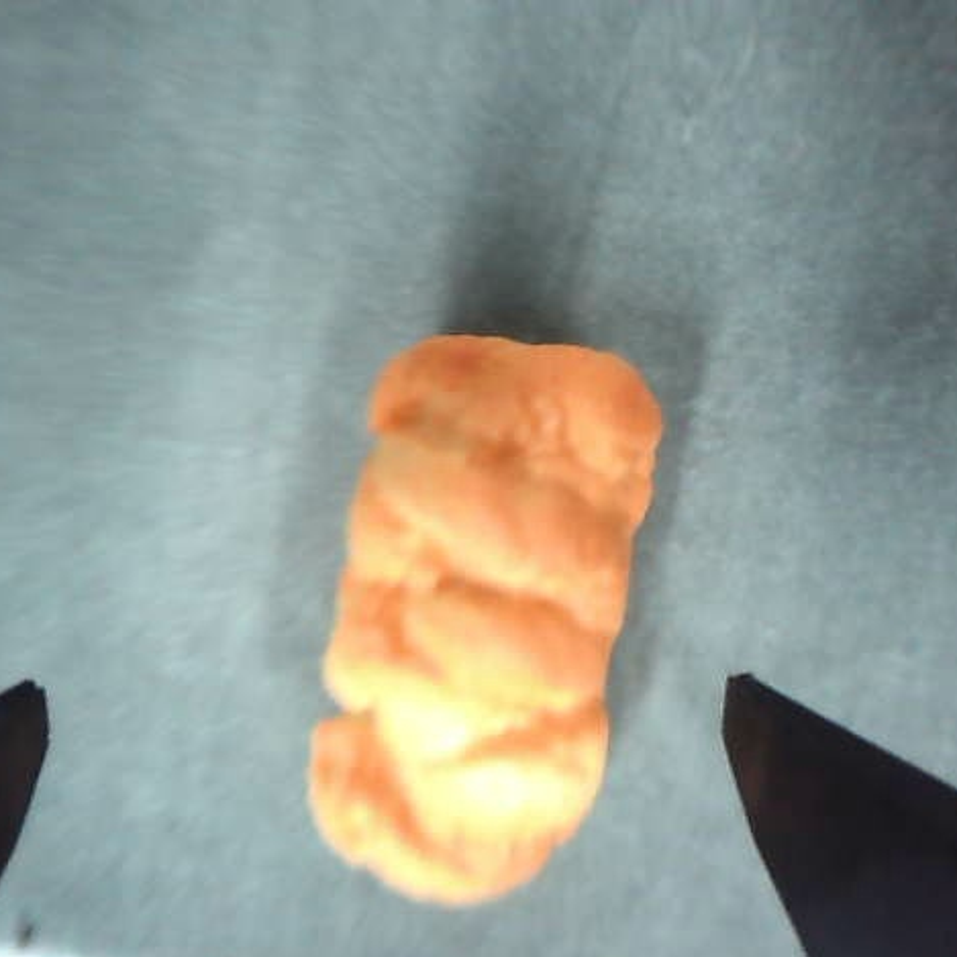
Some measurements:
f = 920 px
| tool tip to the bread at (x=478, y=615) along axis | 4.0 cm |
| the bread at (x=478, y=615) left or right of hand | right |
